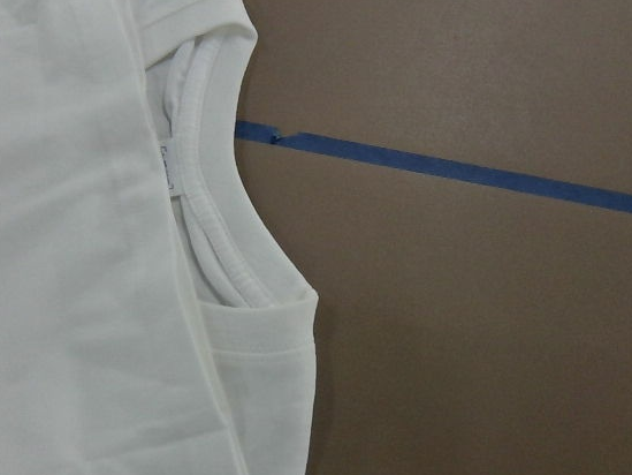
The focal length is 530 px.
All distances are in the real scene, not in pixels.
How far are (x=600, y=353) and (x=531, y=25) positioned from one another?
0.180 meters

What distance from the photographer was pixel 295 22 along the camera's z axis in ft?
0.950

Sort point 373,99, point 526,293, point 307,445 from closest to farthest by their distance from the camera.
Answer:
1. point 307,445
2. point 526,293
3. point 373,99

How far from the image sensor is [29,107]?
0.265 metres

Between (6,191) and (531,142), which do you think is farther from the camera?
(531,142)

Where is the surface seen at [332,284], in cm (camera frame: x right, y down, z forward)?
(0.8, 2.2, 25.6)

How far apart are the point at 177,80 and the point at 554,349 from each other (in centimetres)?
22.9

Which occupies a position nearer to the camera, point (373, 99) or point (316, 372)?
point (316, 372)

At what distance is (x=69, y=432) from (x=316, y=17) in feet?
0.779

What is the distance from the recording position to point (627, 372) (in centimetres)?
25.2

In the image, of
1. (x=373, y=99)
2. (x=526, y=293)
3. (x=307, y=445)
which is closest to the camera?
(x=307, y=445)

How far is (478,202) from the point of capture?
0.883 ft

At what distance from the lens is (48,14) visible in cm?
27.9

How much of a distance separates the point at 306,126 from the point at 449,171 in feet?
0.253

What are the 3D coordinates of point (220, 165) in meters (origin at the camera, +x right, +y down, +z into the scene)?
(-0.047, -0.036, 0.264)

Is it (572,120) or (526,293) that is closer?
(526,293)

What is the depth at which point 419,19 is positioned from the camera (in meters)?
0.294

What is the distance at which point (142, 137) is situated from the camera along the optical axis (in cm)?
26.4

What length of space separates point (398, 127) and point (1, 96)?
20.0cm

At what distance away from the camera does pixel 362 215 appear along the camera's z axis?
26.5cm

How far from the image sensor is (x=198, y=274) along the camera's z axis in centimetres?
25.2

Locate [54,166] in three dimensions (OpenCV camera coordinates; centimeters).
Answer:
(-12.6, -3.4, 25.8)

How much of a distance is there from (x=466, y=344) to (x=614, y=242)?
0.095 m
